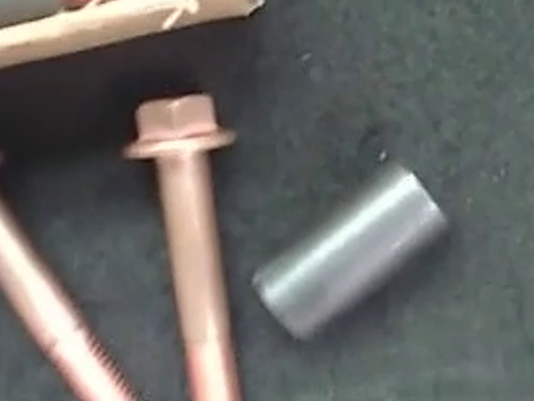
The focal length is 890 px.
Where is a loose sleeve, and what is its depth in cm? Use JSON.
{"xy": [350, 252], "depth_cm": 16.3}
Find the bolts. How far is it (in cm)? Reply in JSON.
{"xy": [16, 264], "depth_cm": 17.4}
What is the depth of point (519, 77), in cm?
16.3
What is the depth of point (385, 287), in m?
0.176
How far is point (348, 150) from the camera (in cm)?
17.3
